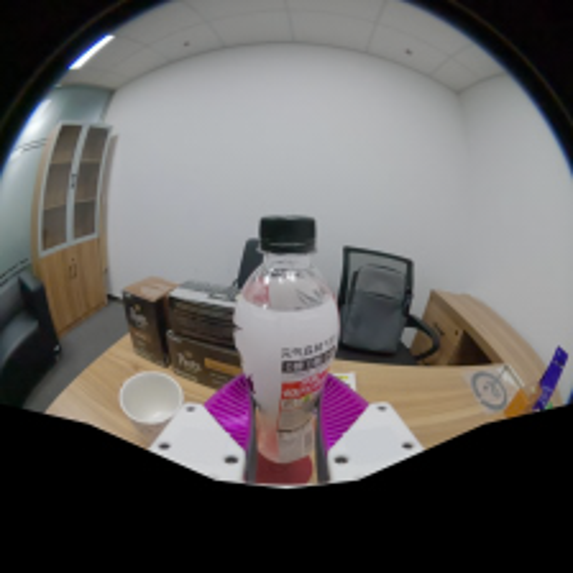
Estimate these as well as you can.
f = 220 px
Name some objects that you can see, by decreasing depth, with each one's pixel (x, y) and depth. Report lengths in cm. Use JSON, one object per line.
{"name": "black office chair", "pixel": [251, 257], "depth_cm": 130.1}
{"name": "black office chair", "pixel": [377, 290], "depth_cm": 101.5}
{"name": "gray backpack", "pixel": [374, 315], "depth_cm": 99.3}
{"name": "brown cardboard box", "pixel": [213, 367], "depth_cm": 32.7}
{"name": "brown cardboard box", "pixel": [144, 303], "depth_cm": 32.2}
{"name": "white cup", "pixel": [149, 400], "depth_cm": 24.4}

